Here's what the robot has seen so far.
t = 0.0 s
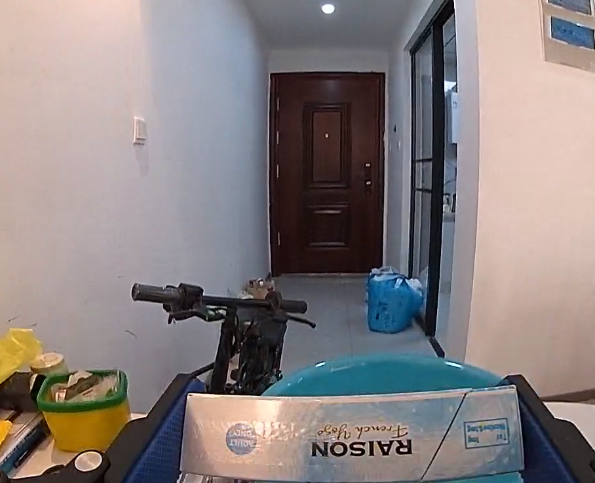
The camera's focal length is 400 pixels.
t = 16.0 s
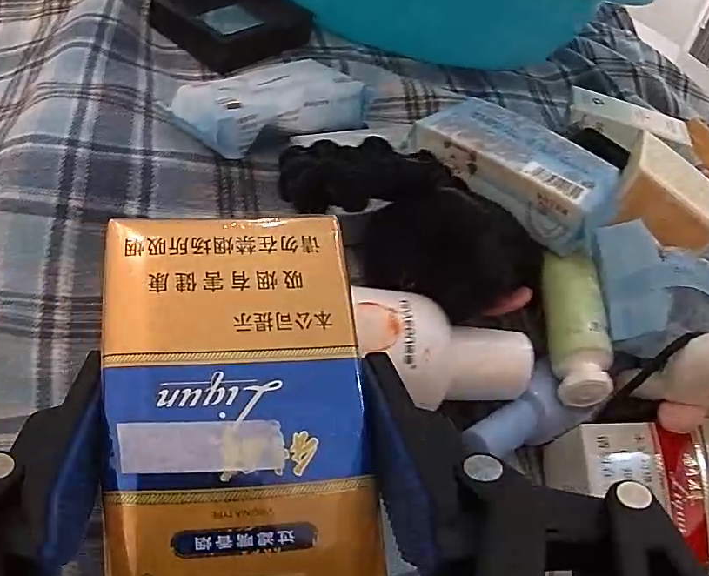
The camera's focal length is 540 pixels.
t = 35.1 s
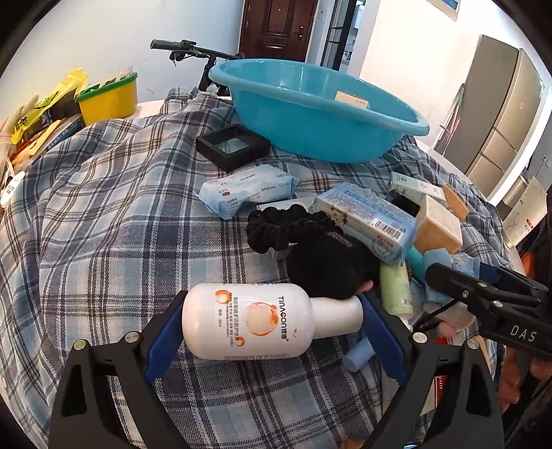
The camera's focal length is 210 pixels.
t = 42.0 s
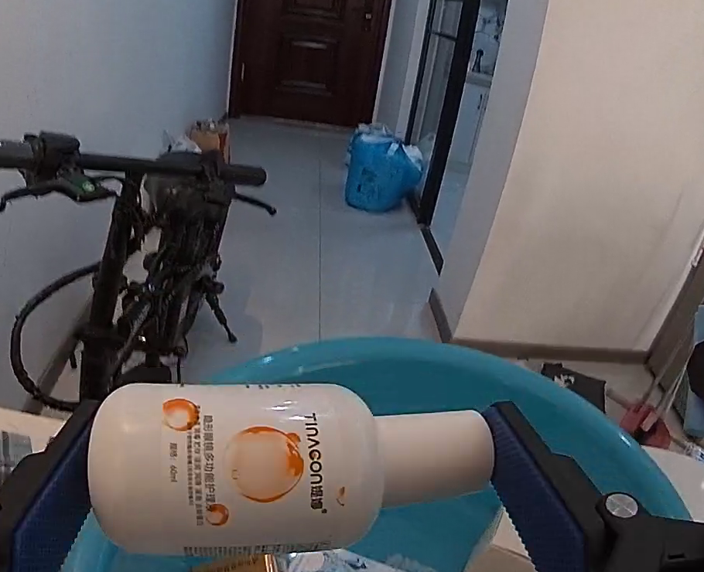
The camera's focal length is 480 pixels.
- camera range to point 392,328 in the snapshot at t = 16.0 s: 0.5ft
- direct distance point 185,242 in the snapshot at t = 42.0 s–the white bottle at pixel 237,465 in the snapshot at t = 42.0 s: 3.5ft
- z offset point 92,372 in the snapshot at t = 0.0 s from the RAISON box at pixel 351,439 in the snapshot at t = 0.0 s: 1.5ft
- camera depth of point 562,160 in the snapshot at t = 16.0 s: 0.6ft
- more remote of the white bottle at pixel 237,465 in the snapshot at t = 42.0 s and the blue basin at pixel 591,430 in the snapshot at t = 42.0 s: the blue basin
